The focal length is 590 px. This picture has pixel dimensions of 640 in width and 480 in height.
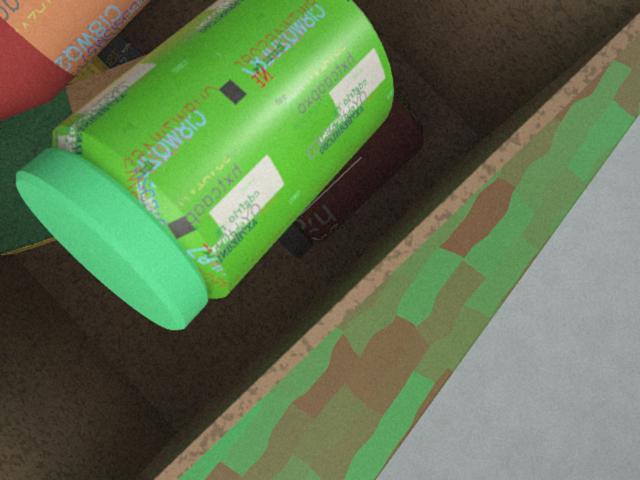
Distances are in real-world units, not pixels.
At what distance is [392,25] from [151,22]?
0.169 m

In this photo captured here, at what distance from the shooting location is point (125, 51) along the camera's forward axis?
1.262ft

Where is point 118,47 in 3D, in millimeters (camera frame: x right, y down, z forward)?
(-132, -126, 385)

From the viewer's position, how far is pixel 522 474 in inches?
48.47

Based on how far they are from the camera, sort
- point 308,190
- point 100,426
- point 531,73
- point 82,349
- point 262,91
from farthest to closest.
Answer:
point 82,349
point 100,426
point 531,73
point 308,190
point 262,91

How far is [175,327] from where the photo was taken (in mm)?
196

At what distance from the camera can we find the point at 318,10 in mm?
203

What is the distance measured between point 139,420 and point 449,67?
0.291m

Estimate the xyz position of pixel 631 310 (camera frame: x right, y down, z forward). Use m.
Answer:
(0.661, 0.150, 1.250)

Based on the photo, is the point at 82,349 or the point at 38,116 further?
the point at 82,349

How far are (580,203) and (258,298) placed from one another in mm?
1055

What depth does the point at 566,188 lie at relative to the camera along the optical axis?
412mm

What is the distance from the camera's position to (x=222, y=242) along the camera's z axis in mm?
181

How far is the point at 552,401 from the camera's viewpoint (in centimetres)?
124.0

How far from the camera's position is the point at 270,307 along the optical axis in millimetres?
404

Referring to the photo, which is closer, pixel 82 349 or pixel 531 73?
pixel 531 73

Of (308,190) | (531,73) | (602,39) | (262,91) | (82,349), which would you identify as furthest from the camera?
(82,349)

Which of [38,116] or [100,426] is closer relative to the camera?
[38,116]

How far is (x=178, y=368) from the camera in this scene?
402mm

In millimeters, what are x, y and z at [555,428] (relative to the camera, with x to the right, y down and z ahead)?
(494, 395, 1236)

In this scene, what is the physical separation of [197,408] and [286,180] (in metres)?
0.255

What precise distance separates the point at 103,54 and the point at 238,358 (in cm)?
22.0

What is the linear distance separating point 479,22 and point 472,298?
7.38 inches
